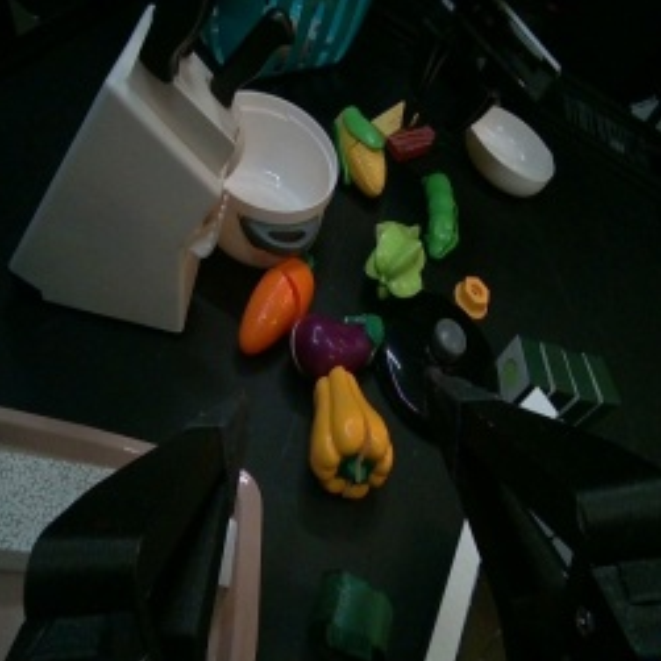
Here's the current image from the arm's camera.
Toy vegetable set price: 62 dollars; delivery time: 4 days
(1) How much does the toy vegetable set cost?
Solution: The toy vegetable set costs 62 dollars.
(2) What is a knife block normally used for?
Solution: Storing kitchen knives.
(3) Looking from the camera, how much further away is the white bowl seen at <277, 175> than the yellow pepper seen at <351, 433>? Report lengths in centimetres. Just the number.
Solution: 14.5
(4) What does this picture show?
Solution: It shows toy vegetables and kitchen items spread over a dark surface, with a black gripper reaching in from the bottom.
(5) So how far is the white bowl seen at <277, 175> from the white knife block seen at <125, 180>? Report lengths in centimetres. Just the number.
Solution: 18.6
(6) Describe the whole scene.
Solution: Colorful play vegetables, including a pepper, an eggplant and an ear of corn, lie on a dark surface in dim light. Around them are a white knife block, a white pot, a teal basket and part of a pink tray. Two black gripper fingers come in from the lower part of the view.
